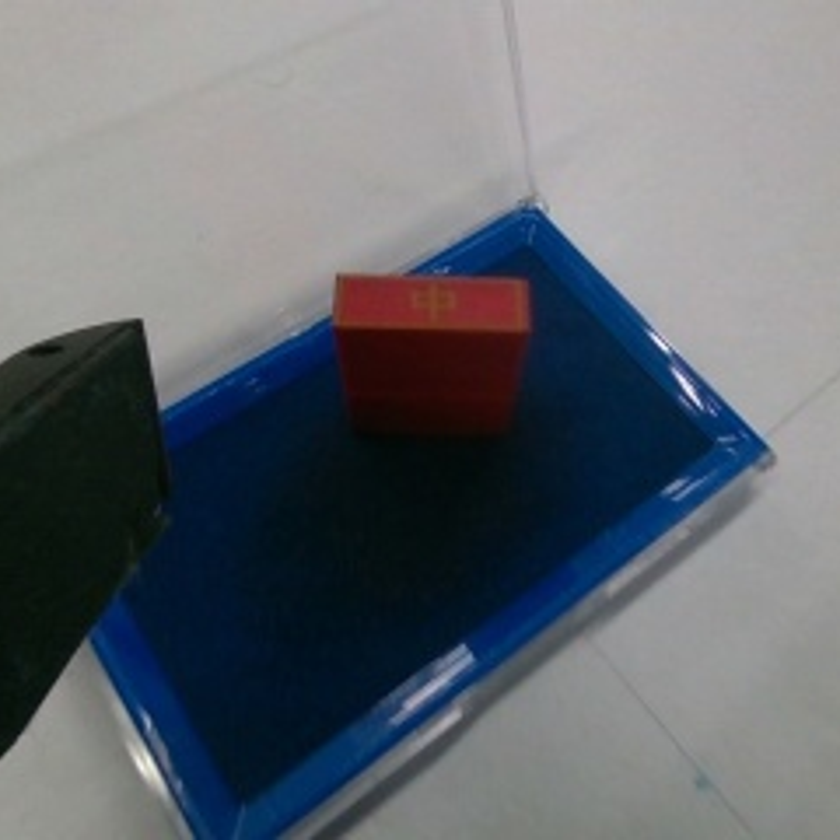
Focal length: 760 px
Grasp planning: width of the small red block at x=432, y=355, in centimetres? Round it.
3

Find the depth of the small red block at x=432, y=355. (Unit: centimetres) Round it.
14

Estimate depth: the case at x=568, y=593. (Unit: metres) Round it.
0.15

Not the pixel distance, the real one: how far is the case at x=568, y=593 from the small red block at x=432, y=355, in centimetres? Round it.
5

